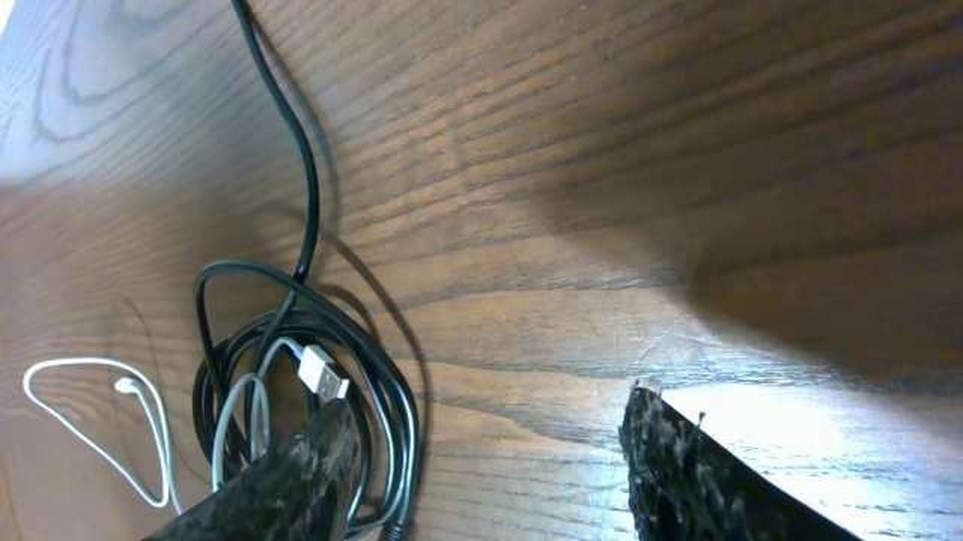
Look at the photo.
Input: How long is a straight line from the fingertips to the plug at (x=325, y=383)?
(A) 4.7 cm
(B) 11.4 cm
(C) 7.3 cm
(D) 17.9 cm
Output: (B) 11.4 cm
